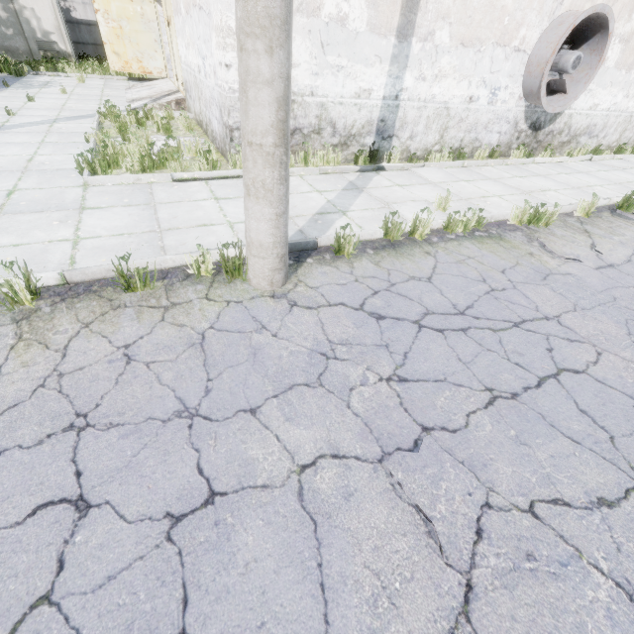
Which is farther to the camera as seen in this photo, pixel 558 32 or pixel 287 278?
pixel 558 32

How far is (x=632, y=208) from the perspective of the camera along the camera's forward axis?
7199 millimetres

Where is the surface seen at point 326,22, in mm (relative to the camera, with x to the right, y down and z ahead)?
(180, -5640, 6066)

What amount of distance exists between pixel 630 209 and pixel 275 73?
8480mm

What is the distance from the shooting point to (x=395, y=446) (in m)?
2.38

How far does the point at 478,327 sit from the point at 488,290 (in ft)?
2.83

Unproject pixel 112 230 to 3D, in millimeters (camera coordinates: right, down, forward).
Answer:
(-2864, -1213, 4438)

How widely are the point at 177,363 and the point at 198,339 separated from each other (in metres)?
0.32

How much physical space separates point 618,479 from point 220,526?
284 centimetres

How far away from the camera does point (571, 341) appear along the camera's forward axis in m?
3.50

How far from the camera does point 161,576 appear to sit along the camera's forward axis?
5.57 ft

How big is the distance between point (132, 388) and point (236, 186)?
474cm

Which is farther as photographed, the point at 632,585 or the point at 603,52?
the point at 603,52

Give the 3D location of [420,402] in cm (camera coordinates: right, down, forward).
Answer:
(88, 73, 270)

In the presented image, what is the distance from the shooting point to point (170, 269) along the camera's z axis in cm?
384

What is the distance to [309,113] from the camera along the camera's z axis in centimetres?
695

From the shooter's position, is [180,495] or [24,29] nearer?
[180,495]

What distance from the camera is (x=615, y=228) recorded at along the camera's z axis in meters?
6.29

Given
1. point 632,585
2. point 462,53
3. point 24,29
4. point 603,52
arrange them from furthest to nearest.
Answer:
point 24,29 → point 603,52 → point 462,53 → point 632,585

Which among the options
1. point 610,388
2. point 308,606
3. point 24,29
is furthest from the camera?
point 24,29

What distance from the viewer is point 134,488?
200cm

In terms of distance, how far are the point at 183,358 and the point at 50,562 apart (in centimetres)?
150

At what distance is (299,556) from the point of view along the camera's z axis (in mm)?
1819
